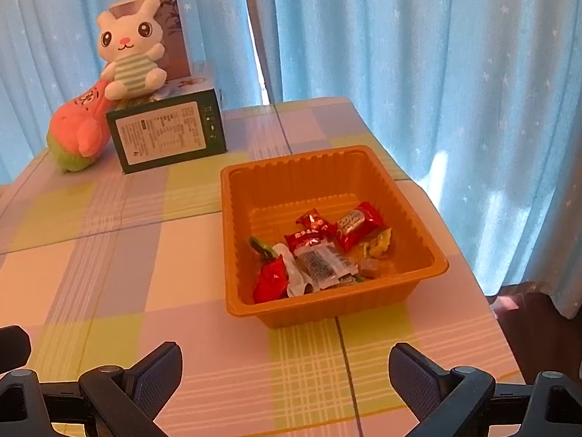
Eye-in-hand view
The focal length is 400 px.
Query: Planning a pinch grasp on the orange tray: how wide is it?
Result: roughly 213 mm
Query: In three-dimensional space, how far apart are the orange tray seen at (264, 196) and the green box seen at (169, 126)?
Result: roughly 245 mm
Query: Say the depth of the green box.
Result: roughly 661 mm
